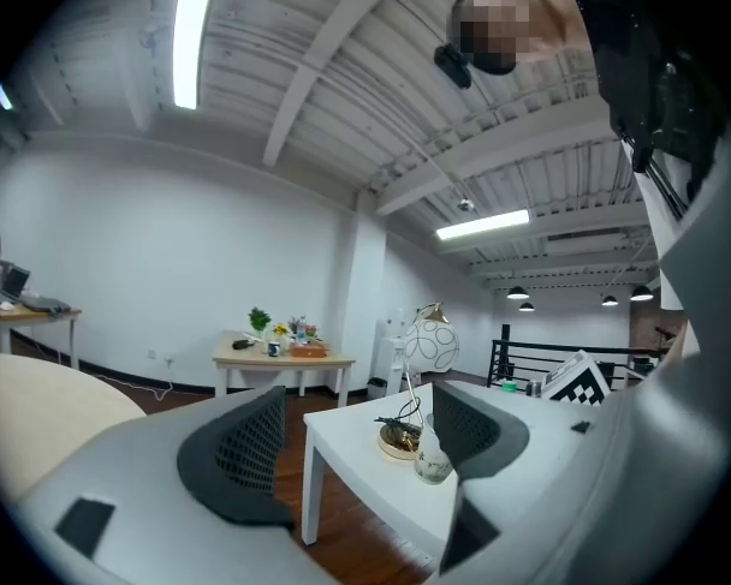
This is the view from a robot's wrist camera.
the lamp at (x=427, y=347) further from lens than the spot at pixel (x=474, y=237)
No.
